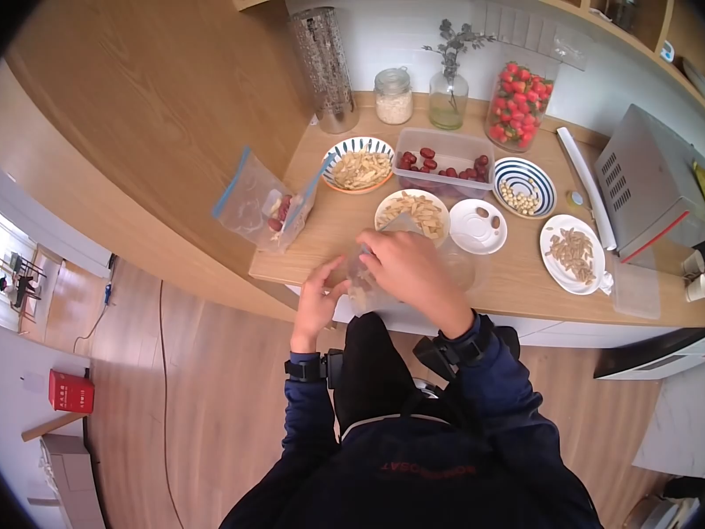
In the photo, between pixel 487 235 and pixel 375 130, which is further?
pixel 375 130

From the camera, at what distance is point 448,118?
0.64 m

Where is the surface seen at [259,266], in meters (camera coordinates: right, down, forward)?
(-0.211, 0.005, 0.592)

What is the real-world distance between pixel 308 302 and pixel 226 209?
0.24 m

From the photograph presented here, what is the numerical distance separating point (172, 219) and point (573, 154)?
0.93 meters

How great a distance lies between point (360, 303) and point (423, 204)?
241mm

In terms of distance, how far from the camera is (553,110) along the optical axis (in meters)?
0.59

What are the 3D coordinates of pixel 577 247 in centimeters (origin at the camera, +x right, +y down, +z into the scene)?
(49.5, -3.7, 44.3)

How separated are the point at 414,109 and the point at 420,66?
19.5 cm

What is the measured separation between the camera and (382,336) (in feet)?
2.59

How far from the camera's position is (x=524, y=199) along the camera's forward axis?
512mm

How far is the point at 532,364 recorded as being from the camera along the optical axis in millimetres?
1018

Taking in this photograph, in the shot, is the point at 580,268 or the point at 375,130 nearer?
the point at 580,268

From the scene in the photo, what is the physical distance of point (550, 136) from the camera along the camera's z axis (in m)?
0.56

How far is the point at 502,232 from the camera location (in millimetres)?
497

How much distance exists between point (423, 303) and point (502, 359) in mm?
135

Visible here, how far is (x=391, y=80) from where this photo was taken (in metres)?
0.56

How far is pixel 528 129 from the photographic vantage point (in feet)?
1.66

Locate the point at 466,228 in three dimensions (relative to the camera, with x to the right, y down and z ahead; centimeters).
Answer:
(23.7, -7.5, 52.4)

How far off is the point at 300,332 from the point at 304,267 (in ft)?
0.53
